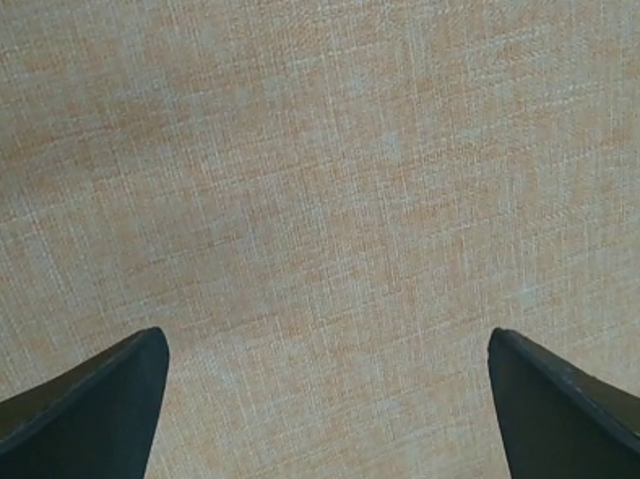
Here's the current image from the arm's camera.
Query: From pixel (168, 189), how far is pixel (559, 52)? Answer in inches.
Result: about 6.6 inches
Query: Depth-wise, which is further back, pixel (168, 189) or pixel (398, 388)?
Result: pixel (398, 388)
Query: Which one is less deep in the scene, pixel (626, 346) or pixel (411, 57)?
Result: pixel (411, 57)
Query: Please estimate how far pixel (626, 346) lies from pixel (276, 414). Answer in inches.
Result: about 7.3 inches
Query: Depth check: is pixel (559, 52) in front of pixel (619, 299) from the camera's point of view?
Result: yes
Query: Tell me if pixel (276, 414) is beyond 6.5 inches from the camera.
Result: yes
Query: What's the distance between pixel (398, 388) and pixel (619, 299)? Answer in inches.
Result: about 4.8 inches
